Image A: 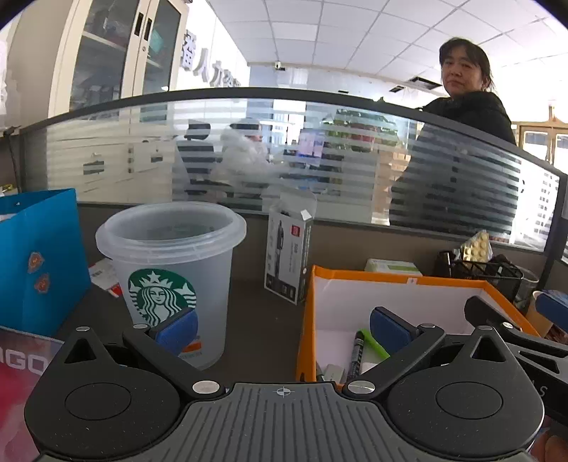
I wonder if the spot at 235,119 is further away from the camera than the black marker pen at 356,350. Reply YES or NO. YES
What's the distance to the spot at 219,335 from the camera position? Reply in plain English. Measured from the camera, the spot at 219,335 is 11.5 inches away.
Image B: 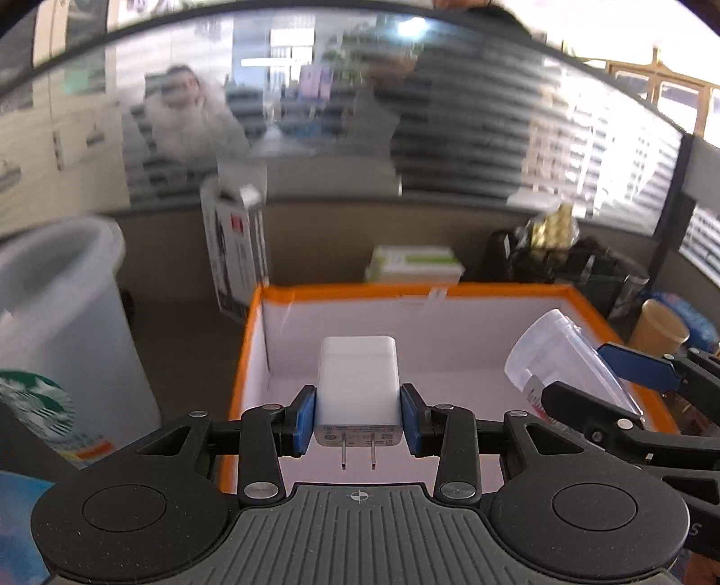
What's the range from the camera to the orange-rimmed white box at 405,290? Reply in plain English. The orange-rimmed white box at 405,290 sits 10.2 inches from the camera.
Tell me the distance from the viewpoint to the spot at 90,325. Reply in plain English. The camera is separated from the spot at 90,325 by 5.8 inches.
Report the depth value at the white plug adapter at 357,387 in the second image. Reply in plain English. By my estimate, the white plug adapter at 357,387 in the second image is 5.7 inches from the camera.
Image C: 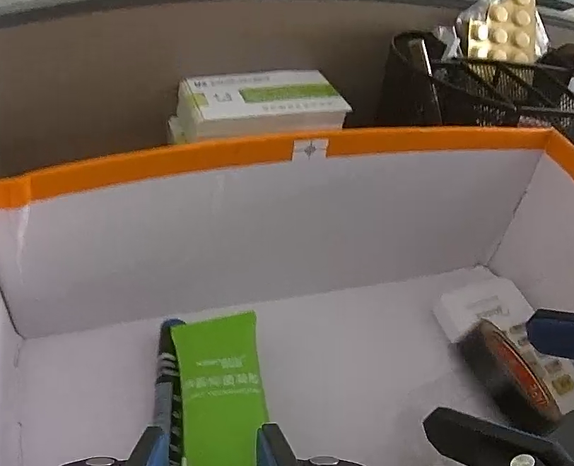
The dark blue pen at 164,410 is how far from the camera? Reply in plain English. The range from the camera to the dark blue pen at 164,410 is 8.1 inches.
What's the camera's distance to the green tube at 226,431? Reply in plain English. The green tube at 226,431 appears at a camera distance of 7.3 inches.
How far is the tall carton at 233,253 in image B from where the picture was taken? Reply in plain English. The z-distance from the camera to the tall carton at 233,253 in image B is 12.0 inches.
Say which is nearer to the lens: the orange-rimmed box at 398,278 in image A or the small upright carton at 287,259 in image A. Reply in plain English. Looking at the orange-rimmed box at 398,278 in image A and the small upright carton at 287,259 in image A, the camera sits closer to the orange-rimmed box.
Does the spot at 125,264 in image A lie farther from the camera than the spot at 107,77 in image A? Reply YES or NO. NO
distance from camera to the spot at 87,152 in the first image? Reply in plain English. Along the camera's viewing axis, the spot at 87,152 in the first image is 17.1 inches out.
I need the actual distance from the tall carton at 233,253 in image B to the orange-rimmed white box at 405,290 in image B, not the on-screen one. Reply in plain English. The distance from the tall carton at 233,253 in image B to the orange-rimmed white box at 405,290 in image B is 6.6 inches.
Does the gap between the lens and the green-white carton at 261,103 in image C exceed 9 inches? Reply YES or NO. YES
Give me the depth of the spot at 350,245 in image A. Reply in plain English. The depth of the spot at 350,245 in image A is 18.2 inches.
